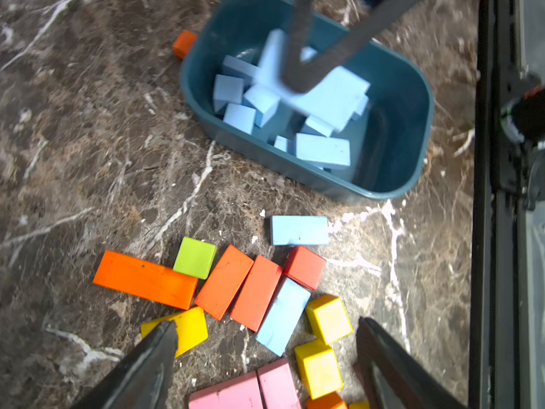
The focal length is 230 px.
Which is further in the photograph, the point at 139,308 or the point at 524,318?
the point at 524,318

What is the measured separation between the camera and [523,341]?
0.891 ft

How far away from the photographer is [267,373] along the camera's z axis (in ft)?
0.676

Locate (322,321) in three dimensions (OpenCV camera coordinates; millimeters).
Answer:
(44, 98, 211)

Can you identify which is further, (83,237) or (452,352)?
(452,352)

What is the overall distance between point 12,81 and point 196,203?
0.243 metres

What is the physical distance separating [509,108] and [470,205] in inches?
5.49

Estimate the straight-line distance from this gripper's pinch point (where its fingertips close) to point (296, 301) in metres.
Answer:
0.137

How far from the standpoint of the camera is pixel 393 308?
0.256 m

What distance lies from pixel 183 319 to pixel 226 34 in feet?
0.935

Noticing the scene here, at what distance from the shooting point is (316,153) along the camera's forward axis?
0.247 m

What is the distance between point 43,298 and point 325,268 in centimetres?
27.1

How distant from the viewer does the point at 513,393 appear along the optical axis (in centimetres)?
25.7

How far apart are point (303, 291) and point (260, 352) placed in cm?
6.8

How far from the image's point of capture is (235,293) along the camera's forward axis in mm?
218

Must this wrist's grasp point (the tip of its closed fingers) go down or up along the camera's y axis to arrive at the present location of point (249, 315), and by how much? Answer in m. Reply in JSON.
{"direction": "down", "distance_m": 0.048}

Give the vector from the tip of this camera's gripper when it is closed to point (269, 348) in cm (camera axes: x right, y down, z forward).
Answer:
(0.1, 7.4, 11.5)

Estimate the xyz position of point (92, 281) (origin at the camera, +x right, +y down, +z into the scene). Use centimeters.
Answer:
(-17.1, 6.8, 21.1)

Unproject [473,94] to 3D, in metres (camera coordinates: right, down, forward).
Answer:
(0.299, -0.154, 0.350)

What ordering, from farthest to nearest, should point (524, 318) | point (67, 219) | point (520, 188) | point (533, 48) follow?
point (533, 48)
point (520, 188)
point (524, 318)
point (67, 219)

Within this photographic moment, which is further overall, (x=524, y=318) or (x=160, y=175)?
(x=524, y=318)

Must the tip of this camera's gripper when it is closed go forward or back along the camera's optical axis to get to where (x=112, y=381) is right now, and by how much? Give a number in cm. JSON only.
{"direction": "back", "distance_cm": 3.3}

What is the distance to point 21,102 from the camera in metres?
0.235

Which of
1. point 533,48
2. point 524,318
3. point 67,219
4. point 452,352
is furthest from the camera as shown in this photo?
point 533,48

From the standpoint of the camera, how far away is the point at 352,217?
0.894ft

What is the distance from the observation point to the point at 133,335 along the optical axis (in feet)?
0.681

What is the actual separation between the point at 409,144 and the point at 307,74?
18.7cm
